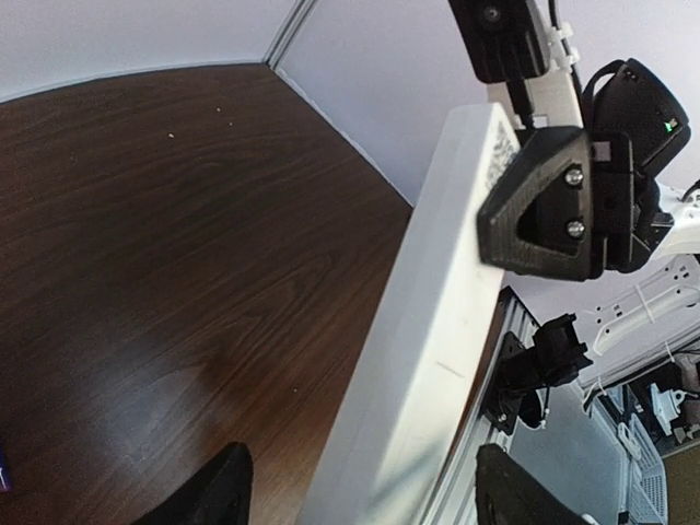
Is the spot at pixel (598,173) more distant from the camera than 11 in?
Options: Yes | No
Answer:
No
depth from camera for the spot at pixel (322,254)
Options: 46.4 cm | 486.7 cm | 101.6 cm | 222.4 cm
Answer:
46.4 cm
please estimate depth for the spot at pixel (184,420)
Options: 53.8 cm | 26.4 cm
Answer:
26.4 cm
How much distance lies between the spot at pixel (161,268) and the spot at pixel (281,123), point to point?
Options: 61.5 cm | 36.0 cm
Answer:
36.0 cm
